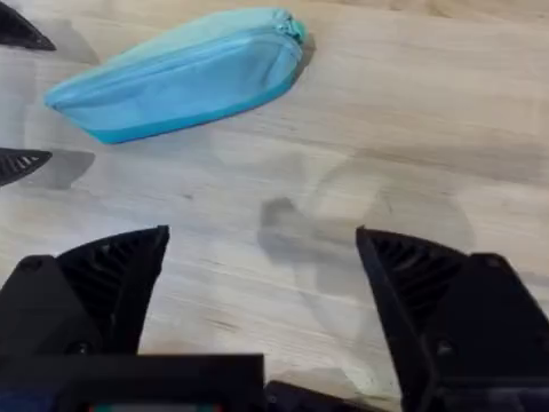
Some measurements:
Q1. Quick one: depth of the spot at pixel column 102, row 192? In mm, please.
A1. ~449 mm.

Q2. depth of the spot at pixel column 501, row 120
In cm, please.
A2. ~38.6 cm.

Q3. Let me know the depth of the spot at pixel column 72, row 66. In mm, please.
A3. ~443 mm.

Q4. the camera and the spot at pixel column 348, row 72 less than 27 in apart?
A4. Yep.

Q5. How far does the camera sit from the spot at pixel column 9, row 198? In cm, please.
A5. ~46.6 cm.

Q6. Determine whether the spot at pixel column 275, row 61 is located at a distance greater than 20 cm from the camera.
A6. Yep.

